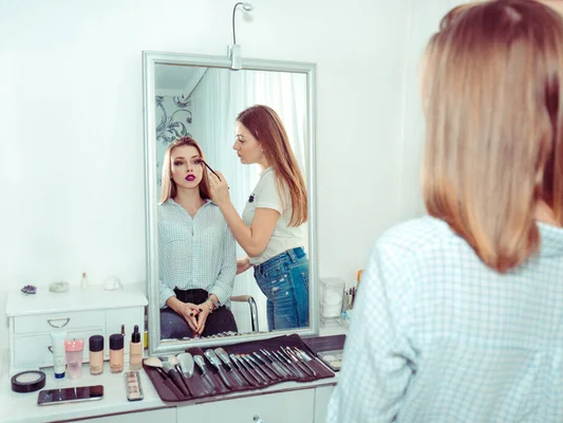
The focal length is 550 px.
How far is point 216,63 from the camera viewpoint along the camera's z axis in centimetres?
159

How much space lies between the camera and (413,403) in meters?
0.73

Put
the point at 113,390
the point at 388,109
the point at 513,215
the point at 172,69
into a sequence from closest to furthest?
the point at 513,215
the point at 113,390
the point at 172,69
the point at 388,109

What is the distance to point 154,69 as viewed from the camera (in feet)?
5.03

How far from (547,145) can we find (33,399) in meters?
1.17

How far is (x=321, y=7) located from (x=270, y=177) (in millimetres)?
580

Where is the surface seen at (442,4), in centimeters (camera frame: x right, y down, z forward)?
(51, -65, 176)

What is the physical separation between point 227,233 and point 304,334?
40 centimetres

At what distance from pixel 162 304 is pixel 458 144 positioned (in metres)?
1.10

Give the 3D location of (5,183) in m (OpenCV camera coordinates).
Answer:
(-0.75, -0.08, 1.49)

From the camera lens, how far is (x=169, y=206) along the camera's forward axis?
1555 millimetres

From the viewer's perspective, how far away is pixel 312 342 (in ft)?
5.51

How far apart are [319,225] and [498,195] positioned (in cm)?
121

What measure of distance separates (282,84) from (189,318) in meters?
0.75

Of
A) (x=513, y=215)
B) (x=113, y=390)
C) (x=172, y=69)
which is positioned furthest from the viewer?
(x=172, y=69)

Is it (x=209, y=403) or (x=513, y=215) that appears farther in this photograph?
(x=209, y=403)

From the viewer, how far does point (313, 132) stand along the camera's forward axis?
172 centimetres

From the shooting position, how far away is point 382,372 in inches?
27.5

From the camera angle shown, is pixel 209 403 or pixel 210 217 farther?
pixel 210 217

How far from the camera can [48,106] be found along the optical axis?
4.94 ft

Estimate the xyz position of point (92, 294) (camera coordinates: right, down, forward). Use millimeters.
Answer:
(-518, 227, 1507)

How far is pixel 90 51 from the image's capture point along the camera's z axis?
1.53 m

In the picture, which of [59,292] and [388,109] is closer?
[59,292]
